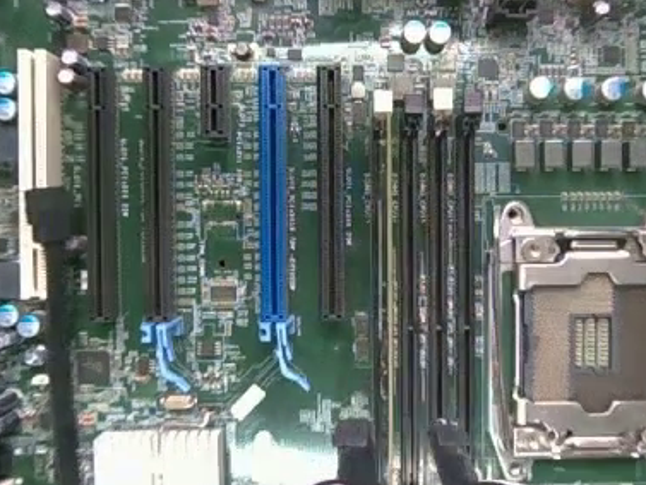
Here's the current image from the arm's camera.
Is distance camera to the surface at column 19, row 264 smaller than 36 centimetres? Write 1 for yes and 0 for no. 1
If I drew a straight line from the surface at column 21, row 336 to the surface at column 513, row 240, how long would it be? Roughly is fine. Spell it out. eighteen centimetres
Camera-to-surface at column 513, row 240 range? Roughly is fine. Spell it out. twenty-four centimetres
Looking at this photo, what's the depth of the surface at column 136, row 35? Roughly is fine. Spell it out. twenty-five centimetres
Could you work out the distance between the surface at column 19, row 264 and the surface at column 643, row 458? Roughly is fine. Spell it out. twenty-four centimetres
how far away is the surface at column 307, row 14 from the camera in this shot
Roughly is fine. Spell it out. twenty-four centimetres
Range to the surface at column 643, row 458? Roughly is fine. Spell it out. twenty-five centimetres
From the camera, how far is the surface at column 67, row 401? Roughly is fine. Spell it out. twenty-five centimetres
